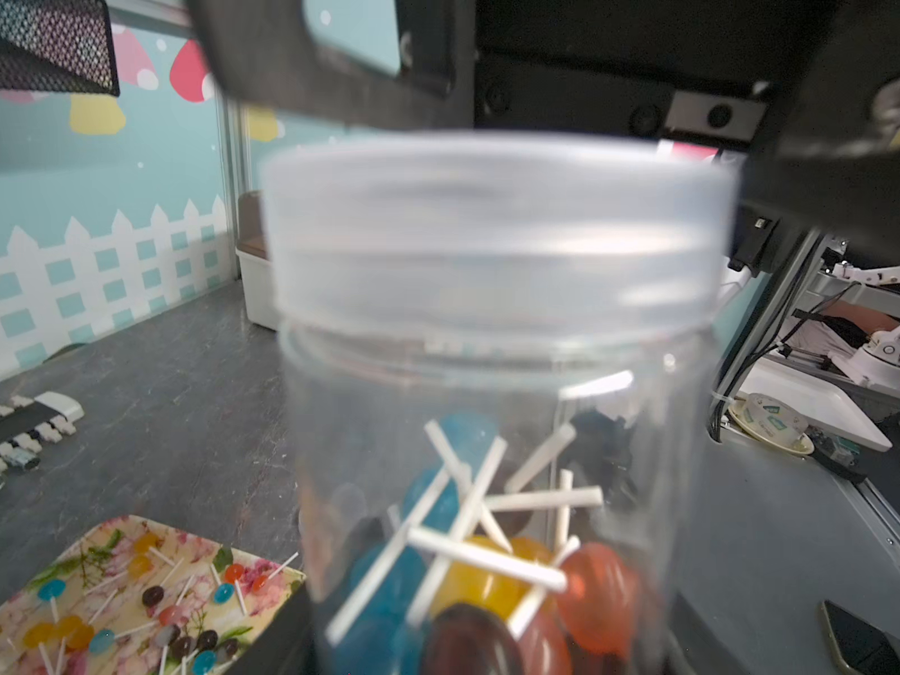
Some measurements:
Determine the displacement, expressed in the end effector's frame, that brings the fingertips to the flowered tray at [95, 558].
left: 34.4 centimetres, down: 23.6 centimetres, forward: 15.1 centimetres
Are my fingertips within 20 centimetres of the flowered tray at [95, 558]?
nope
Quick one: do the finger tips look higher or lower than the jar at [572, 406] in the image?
lower
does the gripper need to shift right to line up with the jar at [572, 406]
yep
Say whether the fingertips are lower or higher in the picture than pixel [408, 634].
higher
